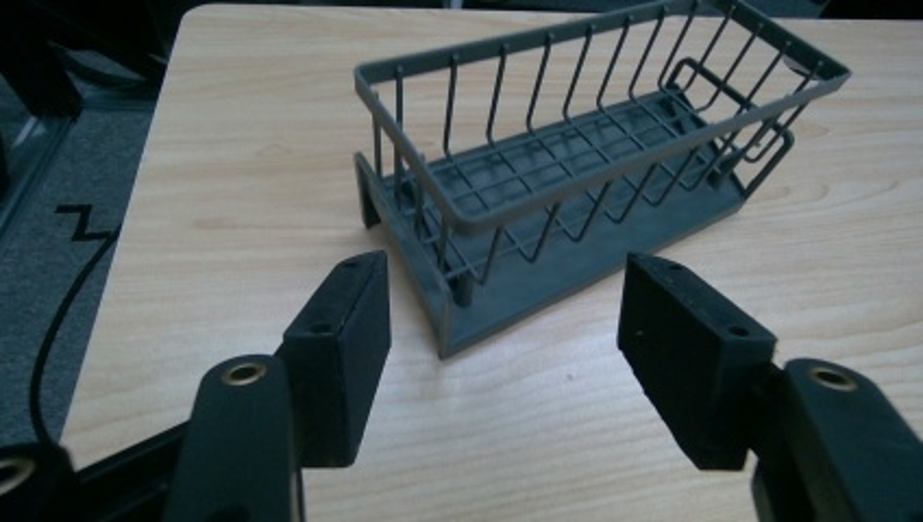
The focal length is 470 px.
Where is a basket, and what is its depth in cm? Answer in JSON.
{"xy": [577, 135], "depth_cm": 30.8}
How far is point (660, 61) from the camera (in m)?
0.42
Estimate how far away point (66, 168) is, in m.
1.12
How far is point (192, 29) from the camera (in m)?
0.36
